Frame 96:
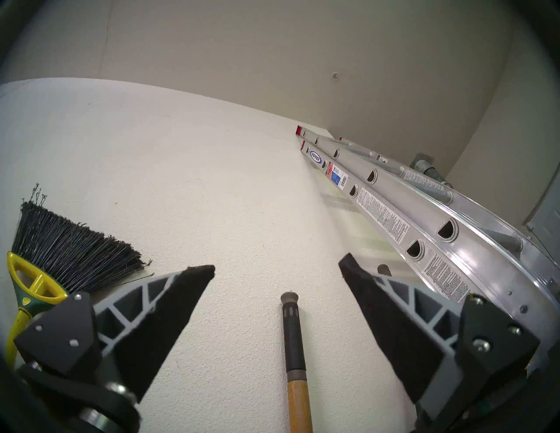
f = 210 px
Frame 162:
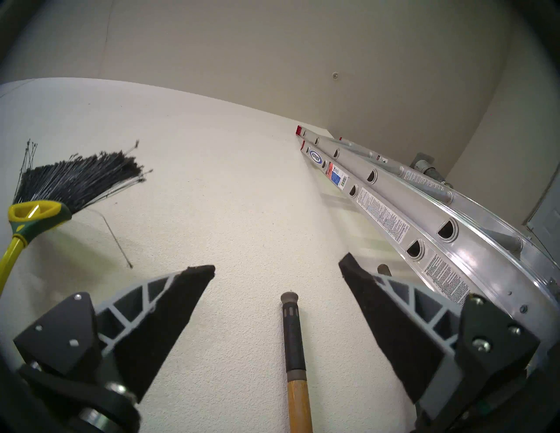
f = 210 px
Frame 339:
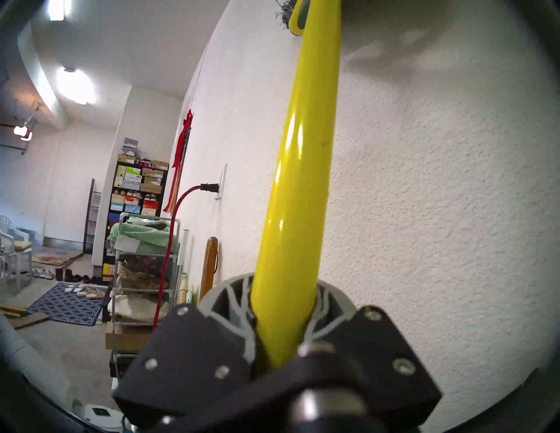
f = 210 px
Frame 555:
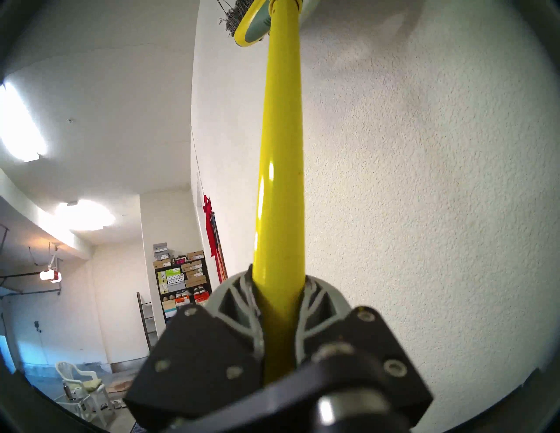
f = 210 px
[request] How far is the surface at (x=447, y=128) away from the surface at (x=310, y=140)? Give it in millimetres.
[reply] I get 257 millimeters.
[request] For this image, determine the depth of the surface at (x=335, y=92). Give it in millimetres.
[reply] Around 339 millimeters.
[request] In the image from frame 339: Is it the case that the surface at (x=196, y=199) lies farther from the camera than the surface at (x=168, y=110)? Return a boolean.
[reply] False
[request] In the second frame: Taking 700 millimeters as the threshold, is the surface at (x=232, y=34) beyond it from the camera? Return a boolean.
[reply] True
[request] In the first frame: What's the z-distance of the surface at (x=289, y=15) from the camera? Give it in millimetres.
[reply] That's 1449 millimeters.
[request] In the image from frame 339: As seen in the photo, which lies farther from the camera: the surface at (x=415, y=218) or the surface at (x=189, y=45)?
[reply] The surface at (x=189, y=45) sits farther back.
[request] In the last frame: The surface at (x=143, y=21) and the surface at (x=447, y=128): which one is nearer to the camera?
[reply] Should be the surface at (x=447, y=128).
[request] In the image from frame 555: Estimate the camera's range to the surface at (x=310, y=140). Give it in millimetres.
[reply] 423 millimeters.
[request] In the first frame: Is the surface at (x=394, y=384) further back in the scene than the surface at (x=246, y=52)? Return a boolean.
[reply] False
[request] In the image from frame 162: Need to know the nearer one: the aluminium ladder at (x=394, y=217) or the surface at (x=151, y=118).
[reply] That's the aluminium ladder at (x=394, y=217).
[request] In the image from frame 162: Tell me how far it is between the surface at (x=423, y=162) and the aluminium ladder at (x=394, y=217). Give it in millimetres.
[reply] Roughly 2424 millimeters in a straight line.
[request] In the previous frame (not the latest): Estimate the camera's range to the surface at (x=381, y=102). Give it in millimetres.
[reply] I'd estimate 232 millimeters.
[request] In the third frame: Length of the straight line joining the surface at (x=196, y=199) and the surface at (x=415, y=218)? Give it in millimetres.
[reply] Roughly 959 millimeters in a straight line.
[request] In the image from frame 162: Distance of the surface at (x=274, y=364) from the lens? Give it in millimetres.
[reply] 380 millimeters from the camera.
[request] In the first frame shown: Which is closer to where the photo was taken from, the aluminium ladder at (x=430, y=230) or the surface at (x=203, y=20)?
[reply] The aluminium ladder at (x=430, y=230), I think.
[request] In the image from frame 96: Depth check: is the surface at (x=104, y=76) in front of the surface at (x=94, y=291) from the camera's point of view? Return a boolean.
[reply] False
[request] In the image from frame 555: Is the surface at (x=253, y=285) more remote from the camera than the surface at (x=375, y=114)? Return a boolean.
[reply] False
